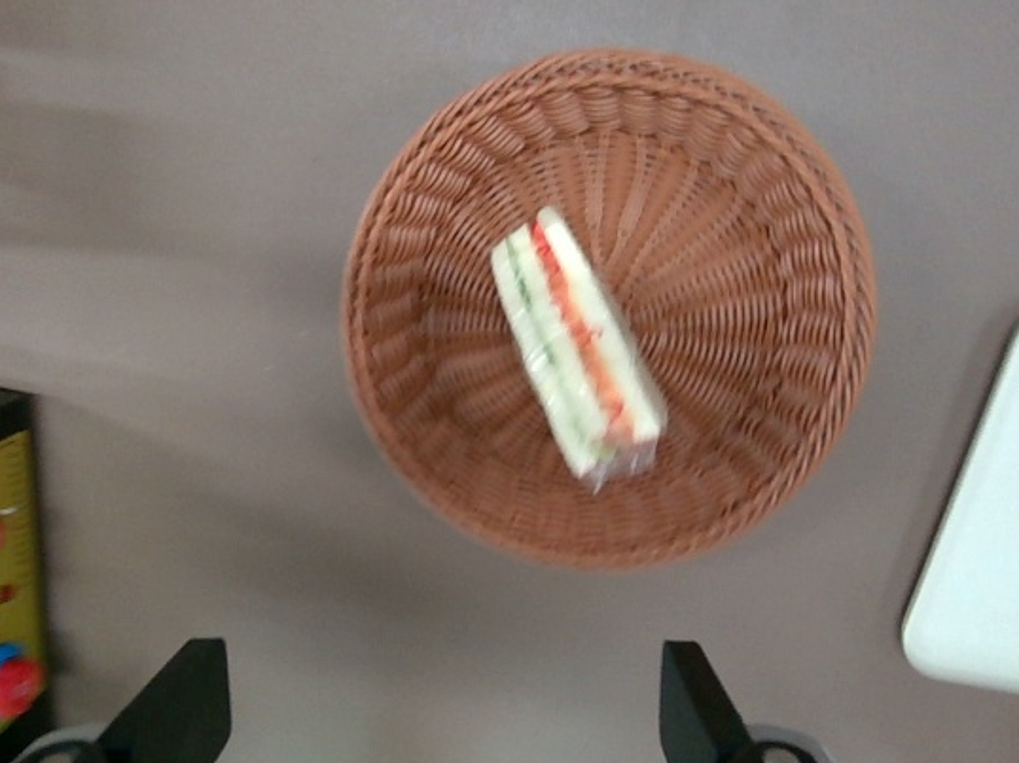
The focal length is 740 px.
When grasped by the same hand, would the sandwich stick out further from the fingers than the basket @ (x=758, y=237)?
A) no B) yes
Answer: A) no
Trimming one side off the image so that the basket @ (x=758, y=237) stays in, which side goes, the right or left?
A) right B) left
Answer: B) left
